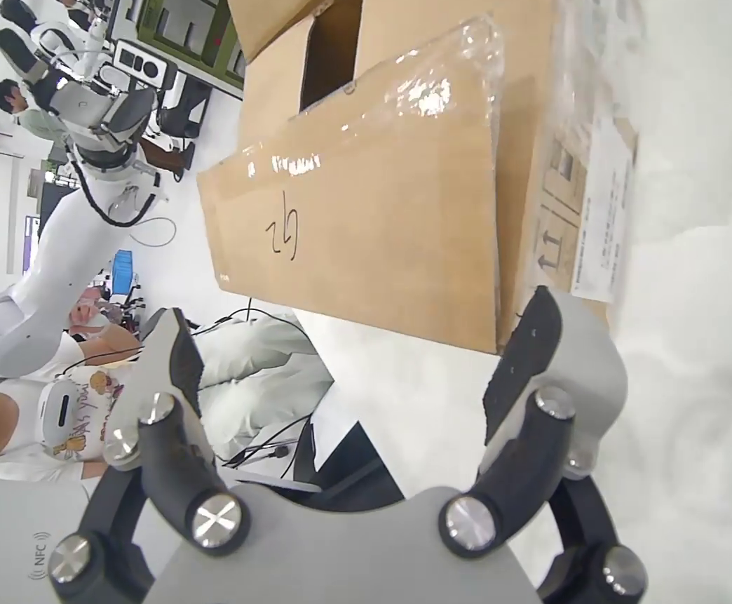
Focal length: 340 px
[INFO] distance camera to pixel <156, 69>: 14 in
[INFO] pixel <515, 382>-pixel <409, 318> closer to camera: Pixel <515, 382>
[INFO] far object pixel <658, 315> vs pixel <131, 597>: Pixel <658, 315>
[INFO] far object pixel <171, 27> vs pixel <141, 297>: Pixel <141, 297>
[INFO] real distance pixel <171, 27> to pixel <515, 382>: 81 in
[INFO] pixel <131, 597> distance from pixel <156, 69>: 20 in
